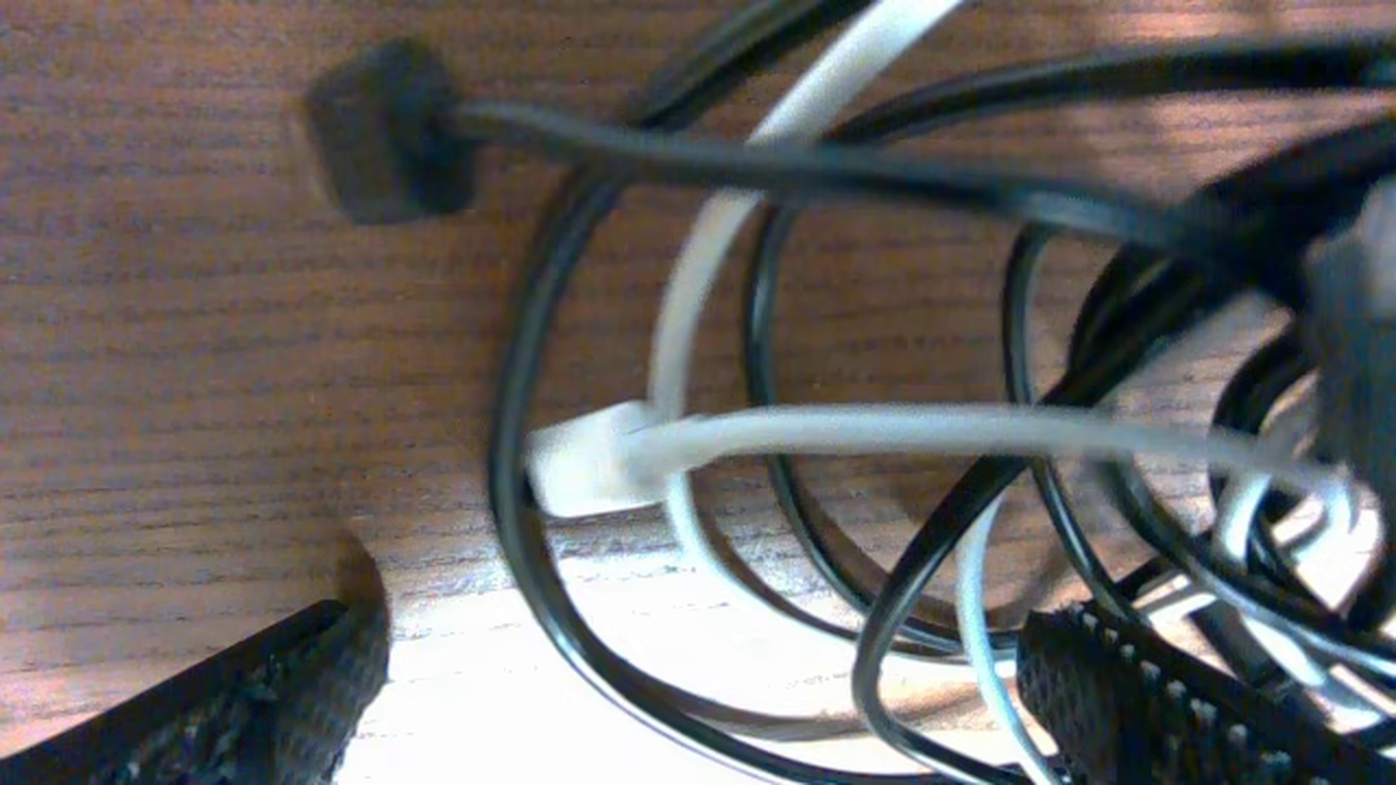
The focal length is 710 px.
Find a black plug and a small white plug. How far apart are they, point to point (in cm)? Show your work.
Black plug: at (376, 107), depth ≈ 8.0 cm
Small white plug: at (583, 480), depth ≈ 9.4 cm
Offset in the image plane ≈ 4.9 cm
Depth offset = 9.4 - 8.0 = 1.4 cm
Straight-line distance = sqrt(offset in the image plane^2 + depth offset^2) = sqrt(4.9^2 + 1.4^2) = 5.1 cm
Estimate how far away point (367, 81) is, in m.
0.079
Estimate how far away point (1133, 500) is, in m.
0.099
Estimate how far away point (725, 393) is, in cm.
9.7
